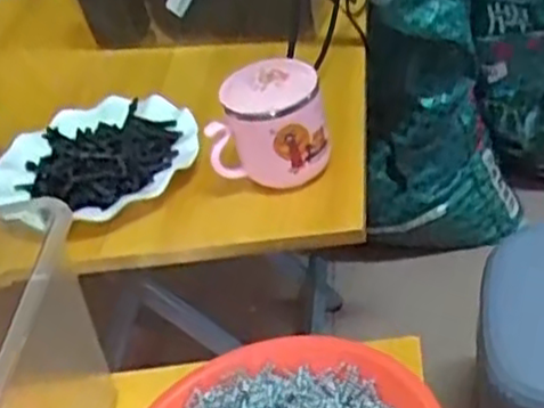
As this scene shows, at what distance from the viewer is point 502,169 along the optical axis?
4.374 feet

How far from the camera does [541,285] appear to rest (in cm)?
85.7

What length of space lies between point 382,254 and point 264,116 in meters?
0.694

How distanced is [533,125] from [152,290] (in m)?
0.686

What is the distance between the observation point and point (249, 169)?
683 mm

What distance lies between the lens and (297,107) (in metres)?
0.646

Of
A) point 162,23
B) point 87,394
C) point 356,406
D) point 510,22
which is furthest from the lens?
point 510,22

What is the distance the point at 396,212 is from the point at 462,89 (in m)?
0.213

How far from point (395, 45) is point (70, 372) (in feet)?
2.250

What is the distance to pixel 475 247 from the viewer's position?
1317mm

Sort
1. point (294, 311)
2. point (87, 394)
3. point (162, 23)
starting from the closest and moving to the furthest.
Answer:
1. point (87, 394)
2. point (162, 23)
3. point (294, 311)

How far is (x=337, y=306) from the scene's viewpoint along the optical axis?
127.4cm

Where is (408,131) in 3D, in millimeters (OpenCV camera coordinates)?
(199, -106, 1163)

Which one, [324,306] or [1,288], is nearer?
[1,288]

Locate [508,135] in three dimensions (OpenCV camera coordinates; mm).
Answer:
(385, -114, 1288)

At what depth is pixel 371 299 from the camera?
4.265ft

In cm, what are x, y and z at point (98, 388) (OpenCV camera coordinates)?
(-11.5, 12.4, 54.9)

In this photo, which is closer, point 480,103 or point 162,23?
point 162,23

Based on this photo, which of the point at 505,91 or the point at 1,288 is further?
the point at 505,91

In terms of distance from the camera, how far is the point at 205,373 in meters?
0.513

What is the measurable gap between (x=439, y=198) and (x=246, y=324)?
1.199 ft

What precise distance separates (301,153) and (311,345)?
7.77 inches

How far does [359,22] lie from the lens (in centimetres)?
88.5
